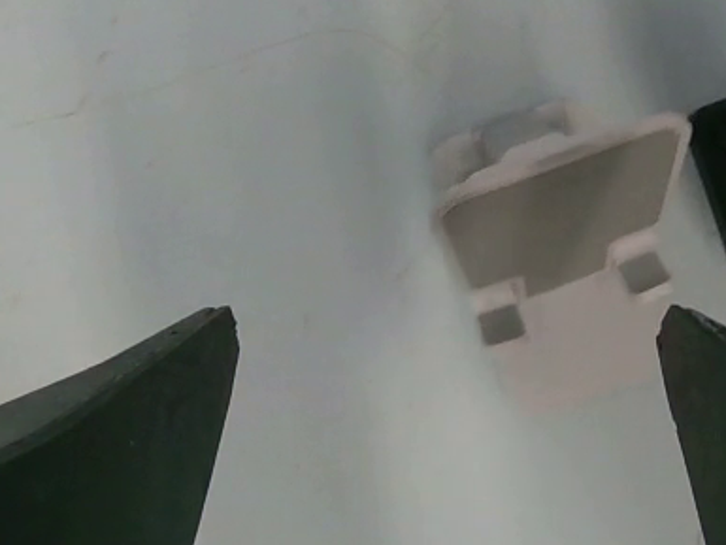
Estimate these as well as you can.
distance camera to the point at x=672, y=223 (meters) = 0.27
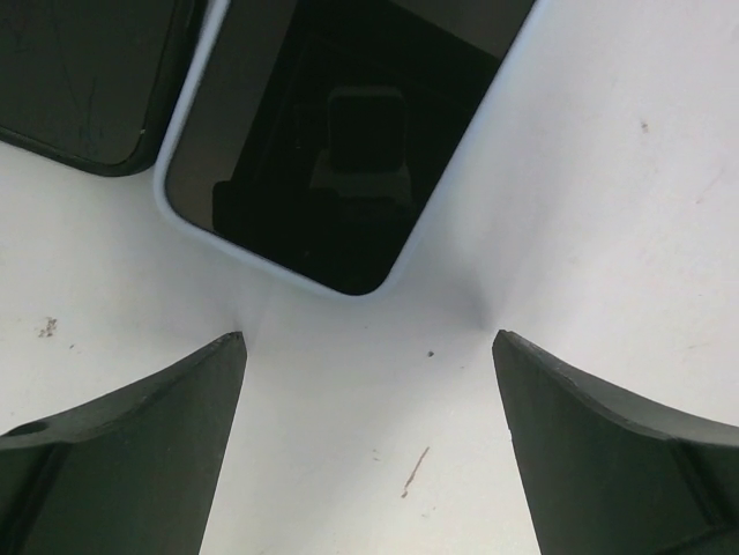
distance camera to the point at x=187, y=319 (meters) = 0.14
